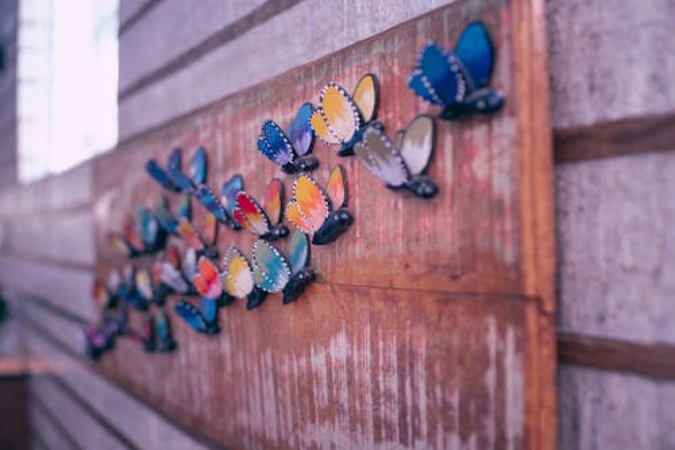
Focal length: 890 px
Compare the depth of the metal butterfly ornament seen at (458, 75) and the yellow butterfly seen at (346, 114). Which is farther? The yellow butterfly
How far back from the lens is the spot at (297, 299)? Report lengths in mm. Roughly 1119 millimetres
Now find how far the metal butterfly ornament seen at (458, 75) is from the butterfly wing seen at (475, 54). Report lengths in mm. Roughly 25 millimetres
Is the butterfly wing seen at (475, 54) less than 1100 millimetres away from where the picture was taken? Yes
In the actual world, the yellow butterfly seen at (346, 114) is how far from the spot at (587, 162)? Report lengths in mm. Roughly 284 millimetres
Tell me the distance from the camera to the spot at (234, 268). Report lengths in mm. Roughly 1238 millimetres
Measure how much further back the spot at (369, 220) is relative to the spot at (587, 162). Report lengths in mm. Roughly 157 millimetres
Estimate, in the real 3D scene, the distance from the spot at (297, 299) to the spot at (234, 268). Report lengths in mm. Roughly 155 millimetres
